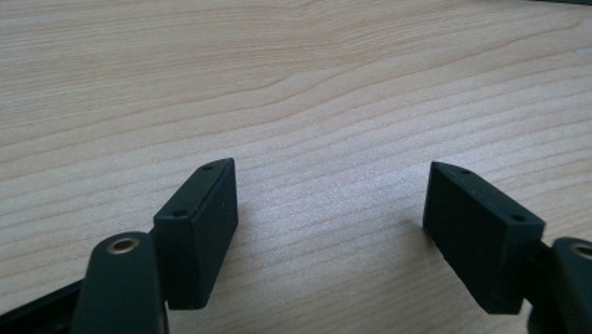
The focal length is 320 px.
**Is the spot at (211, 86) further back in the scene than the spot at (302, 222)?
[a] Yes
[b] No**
a

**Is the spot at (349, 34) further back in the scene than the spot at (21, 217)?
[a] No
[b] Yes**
b

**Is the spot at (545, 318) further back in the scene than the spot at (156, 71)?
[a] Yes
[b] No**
b

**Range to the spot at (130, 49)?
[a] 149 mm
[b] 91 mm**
a

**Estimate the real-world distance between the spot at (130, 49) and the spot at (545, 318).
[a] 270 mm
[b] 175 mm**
b

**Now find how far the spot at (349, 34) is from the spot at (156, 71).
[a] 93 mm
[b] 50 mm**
a

